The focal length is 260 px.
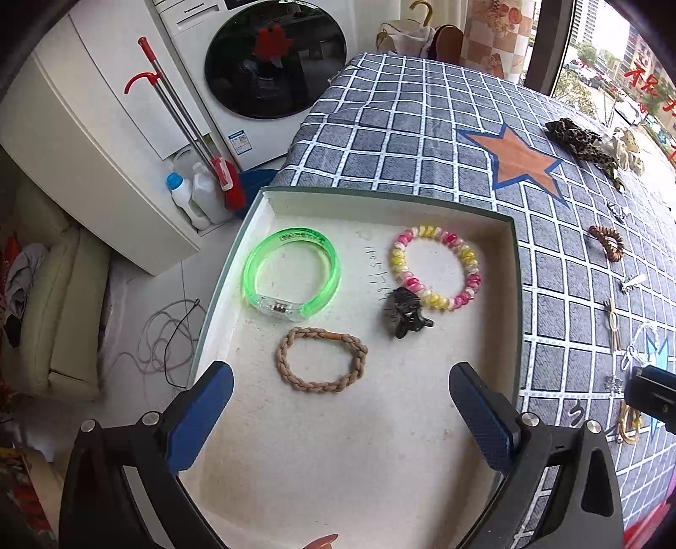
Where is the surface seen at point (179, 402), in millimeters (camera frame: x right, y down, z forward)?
(-56, 39, 71)

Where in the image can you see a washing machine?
(270, 58)

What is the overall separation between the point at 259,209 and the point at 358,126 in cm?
16.9

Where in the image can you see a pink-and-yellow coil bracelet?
[435,265]

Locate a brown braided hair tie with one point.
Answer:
(320, 359)

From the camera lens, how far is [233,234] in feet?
3.11

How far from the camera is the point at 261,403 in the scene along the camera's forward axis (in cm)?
17.0

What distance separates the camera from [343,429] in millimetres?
157

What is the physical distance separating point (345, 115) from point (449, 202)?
0.630 ft

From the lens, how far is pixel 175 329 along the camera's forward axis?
32.51 inches

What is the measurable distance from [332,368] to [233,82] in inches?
37.56

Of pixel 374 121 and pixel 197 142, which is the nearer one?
pixel 374 121

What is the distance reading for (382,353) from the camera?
0.565 ft

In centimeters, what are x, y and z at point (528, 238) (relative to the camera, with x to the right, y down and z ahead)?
(17.5, -4.6, 19.4)

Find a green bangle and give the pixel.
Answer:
[292,270]

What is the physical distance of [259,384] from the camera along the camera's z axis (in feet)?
0.58

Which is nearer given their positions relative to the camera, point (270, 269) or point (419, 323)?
point (419, 323)

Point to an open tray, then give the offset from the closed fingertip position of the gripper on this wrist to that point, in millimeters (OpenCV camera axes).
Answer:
[380, 200], offset (31, -103, 62)

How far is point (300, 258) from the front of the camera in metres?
0.21

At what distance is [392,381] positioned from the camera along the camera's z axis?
165 millimetres

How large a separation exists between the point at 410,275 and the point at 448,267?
0.04 metres

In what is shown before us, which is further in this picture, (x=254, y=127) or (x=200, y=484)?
(x=254, y=127)
